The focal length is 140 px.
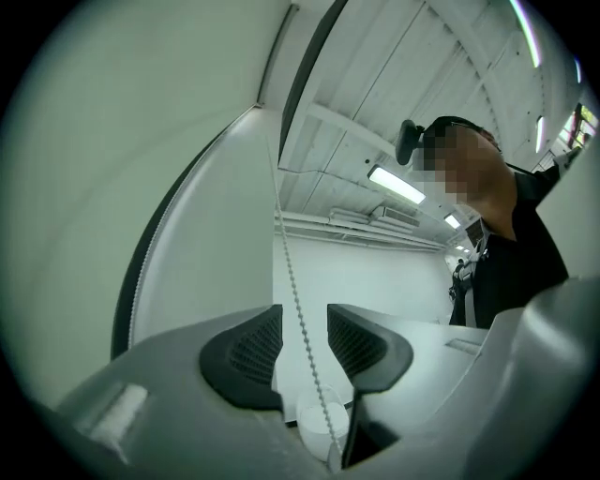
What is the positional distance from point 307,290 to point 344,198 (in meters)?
1.373

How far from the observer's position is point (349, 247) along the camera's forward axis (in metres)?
2.363

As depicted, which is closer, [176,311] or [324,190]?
[176,311]

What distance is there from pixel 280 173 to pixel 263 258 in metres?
1.322

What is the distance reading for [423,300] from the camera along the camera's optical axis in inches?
92.79

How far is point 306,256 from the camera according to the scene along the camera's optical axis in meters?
2.010

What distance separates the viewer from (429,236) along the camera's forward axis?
302.7 centimetres

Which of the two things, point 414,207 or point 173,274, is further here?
point 414,207

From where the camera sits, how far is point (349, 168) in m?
1.534

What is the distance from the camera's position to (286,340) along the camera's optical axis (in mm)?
1365

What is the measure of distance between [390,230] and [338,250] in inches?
40.51

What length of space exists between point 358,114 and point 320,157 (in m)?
0.578

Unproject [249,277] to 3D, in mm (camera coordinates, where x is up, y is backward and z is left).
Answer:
(-63, -219, 80)

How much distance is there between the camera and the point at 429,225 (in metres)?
2.573

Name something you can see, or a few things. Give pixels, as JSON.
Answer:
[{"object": "bead chain", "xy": [295, 295]}]

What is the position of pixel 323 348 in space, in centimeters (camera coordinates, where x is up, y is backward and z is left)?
(-133.0, -144.0, -29.9)

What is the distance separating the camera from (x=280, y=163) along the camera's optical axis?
126.3 centimetres

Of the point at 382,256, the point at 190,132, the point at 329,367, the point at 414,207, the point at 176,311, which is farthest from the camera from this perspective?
the point at 382,256
